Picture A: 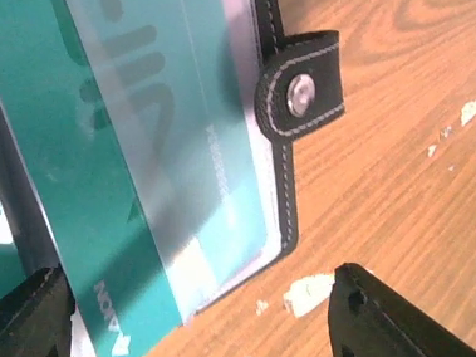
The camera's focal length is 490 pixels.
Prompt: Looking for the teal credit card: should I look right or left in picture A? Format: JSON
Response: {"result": "left"}

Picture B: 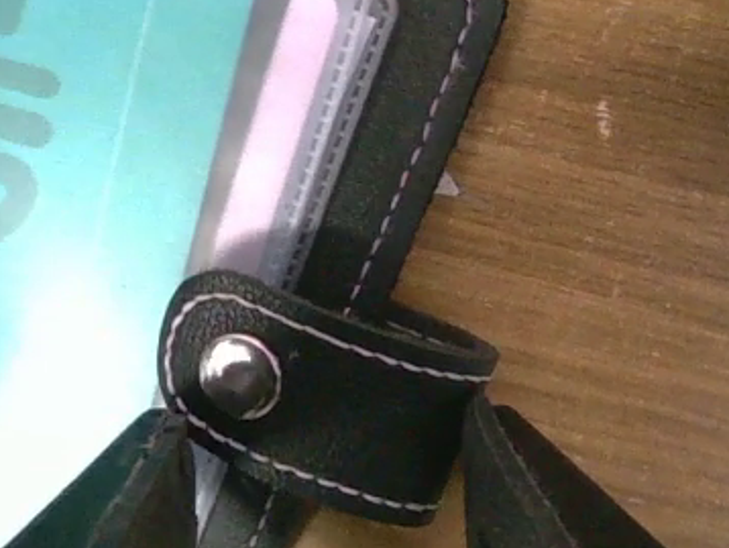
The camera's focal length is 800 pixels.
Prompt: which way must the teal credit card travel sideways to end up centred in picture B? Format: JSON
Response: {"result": "right"}

